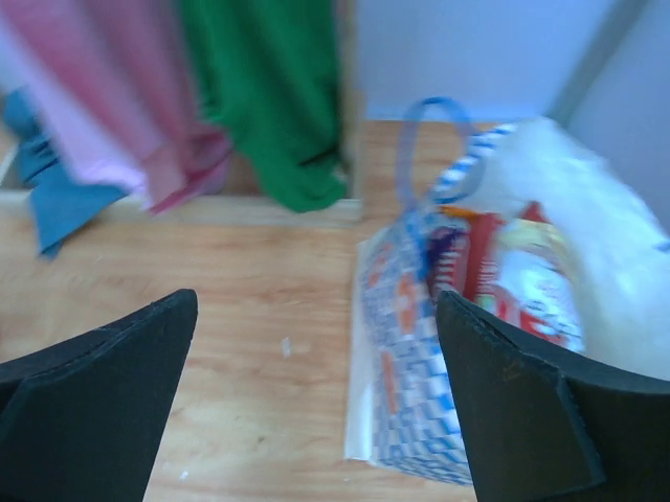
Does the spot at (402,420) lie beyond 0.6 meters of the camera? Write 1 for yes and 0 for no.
0
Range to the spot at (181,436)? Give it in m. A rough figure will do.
It's roughly 0.49 meters from the lens.
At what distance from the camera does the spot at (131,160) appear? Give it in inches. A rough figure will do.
14 inches.
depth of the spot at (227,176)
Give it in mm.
The camera is 648 millimeters from the spot at (227,176).
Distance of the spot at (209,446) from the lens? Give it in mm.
I'd say 484 millimeters.
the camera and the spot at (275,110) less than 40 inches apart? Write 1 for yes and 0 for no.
1
